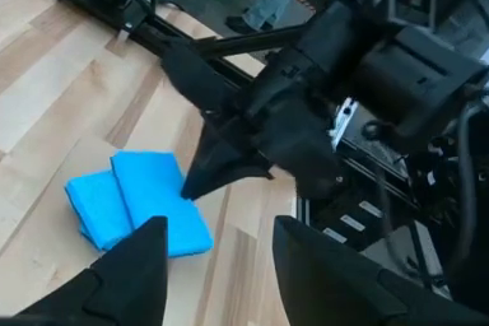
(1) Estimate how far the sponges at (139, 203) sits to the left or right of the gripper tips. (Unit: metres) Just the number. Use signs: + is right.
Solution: -0.049
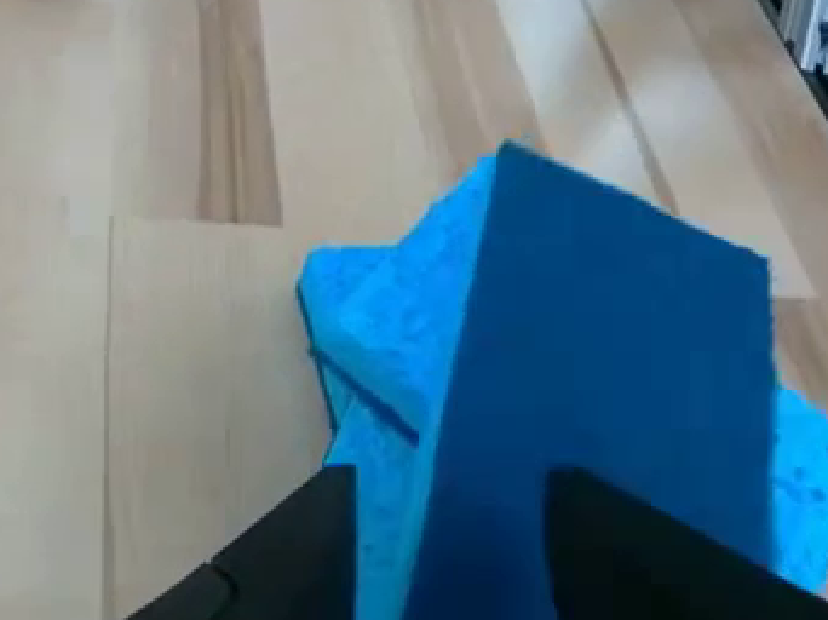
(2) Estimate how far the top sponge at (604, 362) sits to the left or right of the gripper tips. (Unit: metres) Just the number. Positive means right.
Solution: +0.027
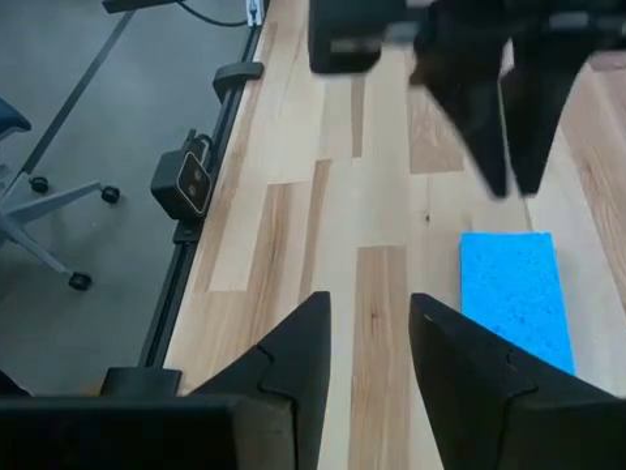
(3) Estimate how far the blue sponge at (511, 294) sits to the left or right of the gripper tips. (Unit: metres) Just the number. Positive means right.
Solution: +0.105
